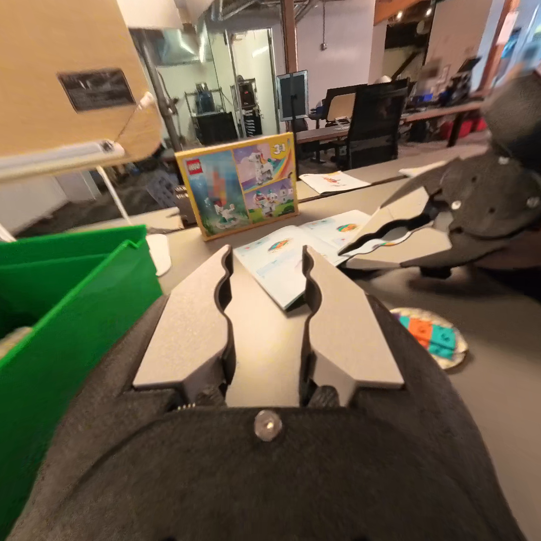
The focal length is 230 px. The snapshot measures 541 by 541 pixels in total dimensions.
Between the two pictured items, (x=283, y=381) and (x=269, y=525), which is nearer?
(x=269, y=525)

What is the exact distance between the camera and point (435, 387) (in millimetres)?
62

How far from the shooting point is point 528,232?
17.8 centimetres

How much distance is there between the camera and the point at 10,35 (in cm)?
24.2

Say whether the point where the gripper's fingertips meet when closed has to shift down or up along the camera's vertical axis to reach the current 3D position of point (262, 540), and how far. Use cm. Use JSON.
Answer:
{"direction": "down", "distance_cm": 5.9}

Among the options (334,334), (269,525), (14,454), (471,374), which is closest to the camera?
(269,525)

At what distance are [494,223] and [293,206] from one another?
0.310 metres

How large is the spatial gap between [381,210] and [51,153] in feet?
1.223

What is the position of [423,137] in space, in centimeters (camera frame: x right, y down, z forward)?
(317.0, -275.6, 468.9)

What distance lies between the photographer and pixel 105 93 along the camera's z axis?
0.283 m

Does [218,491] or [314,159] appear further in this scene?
[314,159]

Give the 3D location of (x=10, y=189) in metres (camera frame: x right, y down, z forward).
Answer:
(-3.390, -1.054, 2.954)

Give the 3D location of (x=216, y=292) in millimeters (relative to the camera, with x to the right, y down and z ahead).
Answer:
(-22, 9, 94)

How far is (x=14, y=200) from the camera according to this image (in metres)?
2.987

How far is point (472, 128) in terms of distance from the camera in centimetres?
463.8

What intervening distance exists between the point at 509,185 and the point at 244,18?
6536 mm

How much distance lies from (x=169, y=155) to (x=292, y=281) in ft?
7.646

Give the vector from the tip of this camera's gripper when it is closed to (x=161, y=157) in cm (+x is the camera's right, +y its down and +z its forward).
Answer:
(-95.4, -97.6, 183.1)

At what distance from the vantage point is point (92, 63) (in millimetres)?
273

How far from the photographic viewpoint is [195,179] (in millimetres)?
351

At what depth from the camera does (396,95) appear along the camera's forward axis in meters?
1.804

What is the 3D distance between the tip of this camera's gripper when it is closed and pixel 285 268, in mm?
129

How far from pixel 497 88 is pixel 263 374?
0.785ft

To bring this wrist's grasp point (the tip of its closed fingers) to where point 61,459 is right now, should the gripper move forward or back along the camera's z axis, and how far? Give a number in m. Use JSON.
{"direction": "back", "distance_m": 0.104}

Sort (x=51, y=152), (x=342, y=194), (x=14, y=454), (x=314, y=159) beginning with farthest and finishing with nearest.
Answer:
(x=314, y=159) → (x=342, y=194) → (x=51, y=152) → (x=14, y=454)

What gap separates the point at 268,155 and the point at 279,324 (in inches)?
11.23

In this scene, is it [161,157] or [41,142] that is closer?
[41,142]
